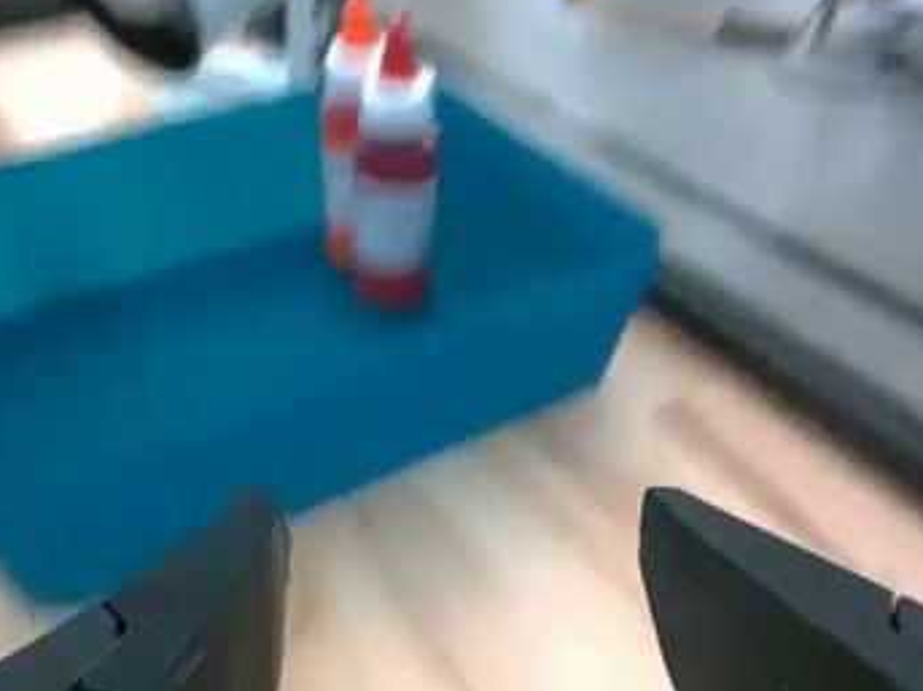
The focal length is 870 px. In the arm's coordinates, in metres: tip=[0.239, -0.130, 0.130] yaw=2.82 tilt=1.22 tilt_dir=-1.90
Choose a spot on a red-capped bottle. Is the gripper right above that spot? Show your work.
Red-capped bottle: pixel (399, 127)
Going straight down, the gripper lands: below the picture
Error right in the picture ≈ -0.002 m
Error up in the picture ≈ 0.244 m
Picture right, in the arm's axes = (cos(yaw), sin(yaw)) = (cos(2.82), sin(2.82)) = (-0.949, 0.316)
Picture up, in the arm's axes = (-sin(yaw), cos(yaw)) = (-0.316, -0.949)
Move = error right * picture right + error up * picture up = -0.002 * (-0.949, 0.316) + 0.244 * (-0.316, -0.949) = (-0.075, -0.232) m
New position = tip + move = (0.239, -0.130) + (-0.075, -0.232) = (0.164, -0.362) m
Distance to move = sqrt((-0.075)^2 + (-0.232)^2) = 0.244 m
Lined up (within 0.02 m)? 0.244 >= 0.02, so no
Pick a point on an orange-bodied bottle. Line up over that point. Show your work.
Orange-bodied bottle: pixel (359, 33)
Going straight down, the gripper lands: below the picture
Error right in the picture ≈ -0.019 m
Error up in the picture ≈ 0.285 m
Picture right, in the arm's axes = (cos(yaw), sin(yaw)) = (cos(2.82), sin(2.82)) = (-0.949, 0.316)
Picture up, in the arm's axes = (-sin(yaw), cos(yaw)) = (-0.316, -0.949)
Move = error right * picture right + error up * picture up = -0.019 * (-0.949, 0.316) + 0.285 * (-0.316, -0.949) = (-0.072, -0.276) m
New position = tip + move = (0.239, -0.130) + (-0.072, -0.276) = (0.167, -0.406) m
Distance to move = sqrt((-0.072)^2 + (-0.276)^2) = 0.285 m
Lined up before the move (within 0.02 m)? 0.285 >= 0.02, so no
